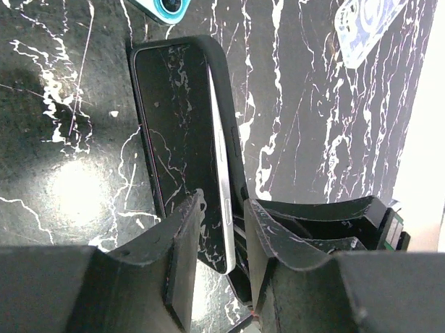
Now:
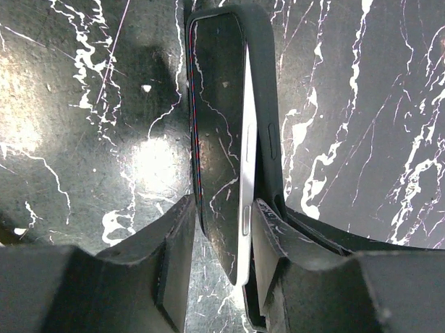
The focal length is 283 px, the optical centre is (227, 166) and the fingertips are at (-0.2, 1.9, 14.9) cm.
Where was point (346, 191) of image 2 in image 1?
[287, 173]
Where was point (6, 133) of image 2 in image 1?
out of view
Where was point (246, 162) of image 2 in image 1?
[221, 162]
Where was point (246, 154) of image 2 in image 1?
[220, 155]
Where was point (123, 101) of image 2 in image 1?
[94, 129]
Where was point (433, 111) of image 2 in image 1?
[335, 97]
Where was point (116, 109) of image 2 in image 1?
[89, 137]
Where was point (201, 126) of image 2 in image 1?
[172, 139]
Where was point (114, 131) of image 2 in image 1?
[89, 158]
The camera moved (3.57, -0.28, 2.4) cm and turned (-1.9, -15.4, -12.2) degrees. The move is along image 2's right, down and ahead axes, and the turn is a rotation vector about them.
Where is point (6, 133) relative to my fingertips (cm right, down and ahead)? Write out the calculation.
Match in image 1: out of view, so can't triangulate
Depth ≈ 15.7 cm
Right of the camera ≈ -12.4 cm
Down from the camera ≈ -1.9 cm
From the fingertips = (right, down, depth) − fingertips = (-12.4, -1.9, 15.7) − (-0.2, 1.9, 14.9) = (-12.2, -3.8, 0.8) cm
Between the fingers? no
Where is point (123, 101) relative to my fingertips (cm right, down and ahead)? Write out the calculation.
Match in image 1: (94, 129)
Lens distortion: small
Without the rotation = (94, 129) rotated by (1.9, 15.4, 12.2) degrees = (188, 105)
Parallax in x = 188 − 123 = 65 px
Pixels from centre = 188 − 227 = -39 px
Depth = (focal length × move right − pixels from centre × move ahead) ÷ parallax = (283 × 3.57 − (-39) × 2.4) ÷ 65 = (1010.31 − (-93.6)) ÷ 65 = 1103.91 ÷ 65 = 17.0 cm
Right of the camera = (x − centre x) × depth ÷ focal length = (123 − 227) × 17.0 ÷ 283 = -6.2 cm
Down from the camera = (y − centre y) × depth ÷ focal length = (101 − 166) × 17.0 ÷ 283 = -3.9 cm
From the fingertips = (right, down, depth) − fingertips = (-6.2, -3.9, 17.0) − (-0.2, 1.9, 14.9) = (-6.0, -5.8, 2.1) cm
Between the fingers? no
